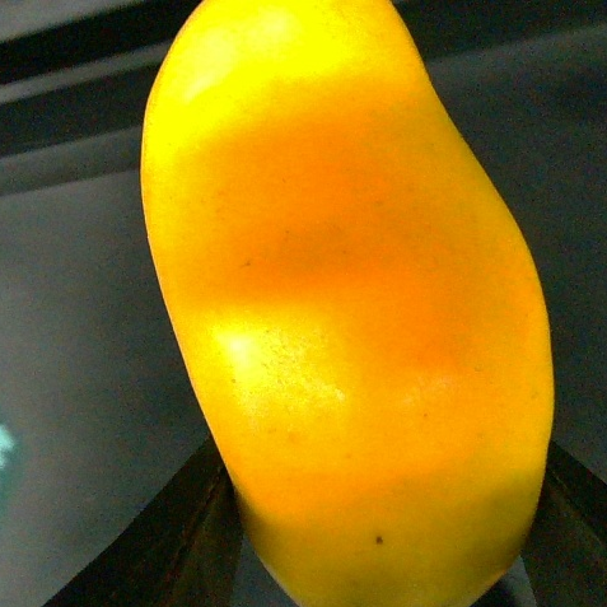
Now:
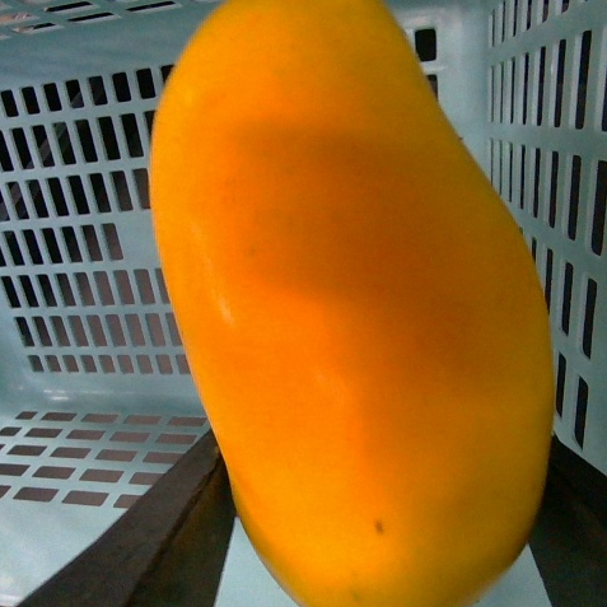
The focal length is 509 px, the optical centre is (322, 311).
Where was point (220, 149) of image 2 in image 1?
moved
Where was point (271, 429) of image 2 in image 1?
moved
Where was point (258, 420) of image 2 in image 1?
moved
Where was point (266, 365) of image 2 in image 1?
moved
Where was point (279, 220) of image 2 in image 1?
moved
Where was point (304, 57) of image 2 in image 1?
moved
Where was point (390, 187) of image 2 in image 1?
moved
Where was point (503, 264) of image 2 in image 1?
moved
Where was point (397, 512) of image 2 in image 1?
moved
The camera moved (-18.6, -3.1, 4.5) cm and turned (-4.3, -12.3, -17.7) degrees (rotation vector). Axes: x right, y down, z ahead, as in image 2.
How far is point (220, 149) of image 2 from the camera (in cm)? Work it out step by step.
Match in image 1: it moved, so can't triangulate
Depth by eye: about 6.5 cm
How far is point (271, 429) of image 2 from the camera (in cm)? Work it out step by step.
Match in image 1: it moved, so can't triangulate
Depth by eye: about 6.7 cm
